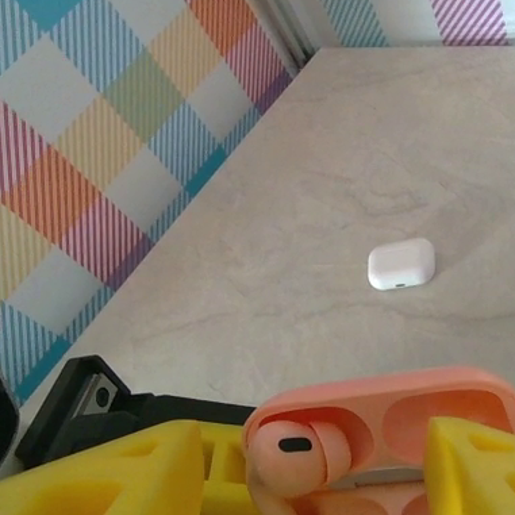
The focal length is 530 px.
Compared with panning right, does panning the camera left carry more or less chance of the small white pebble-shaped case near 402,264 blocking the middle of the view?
Less.
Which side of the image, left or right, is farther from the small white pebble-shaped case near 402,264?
Left.
